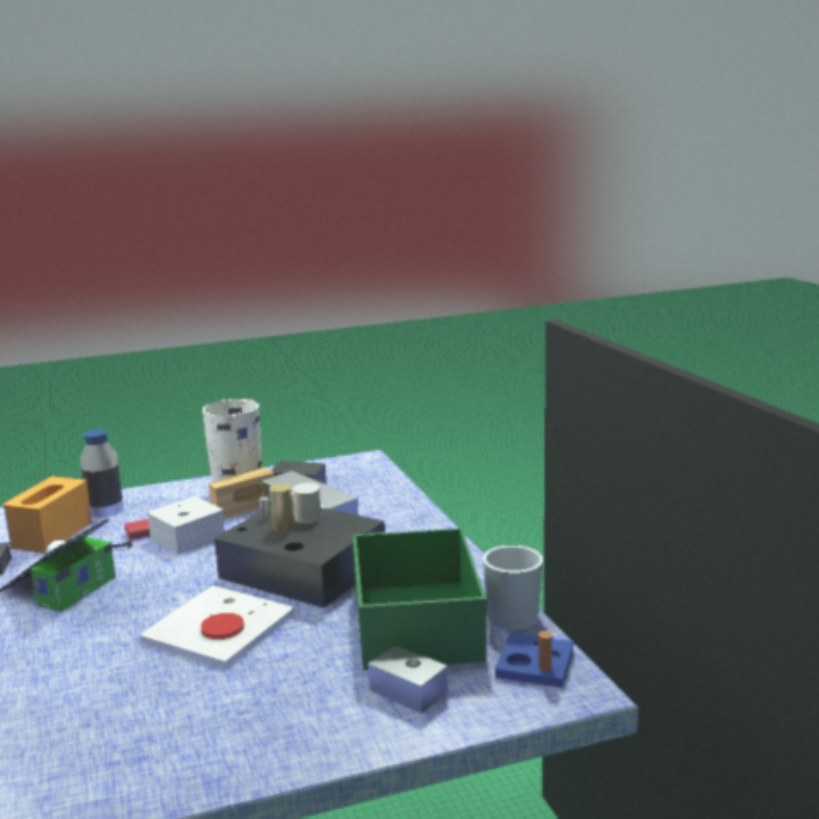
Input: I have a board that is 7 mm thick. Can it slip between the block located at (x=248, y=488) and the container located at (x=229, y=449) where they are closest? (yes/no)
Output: Yes.
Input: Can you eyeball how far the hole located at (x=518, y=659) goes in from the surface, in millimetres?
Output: 9
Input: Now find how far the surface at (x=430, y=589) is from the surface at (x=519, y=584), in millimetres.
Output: 137
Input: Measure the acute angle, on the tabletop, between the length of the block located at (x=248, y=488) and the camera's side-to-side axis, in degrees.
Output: 36
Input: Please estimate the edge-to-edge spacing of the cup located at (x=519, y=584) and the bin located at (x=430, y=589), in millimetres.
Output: 10
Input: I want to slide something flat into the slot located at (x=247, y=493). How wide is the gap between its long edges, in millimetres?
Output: 21
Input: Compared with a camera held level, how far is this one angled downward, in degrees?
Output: 18
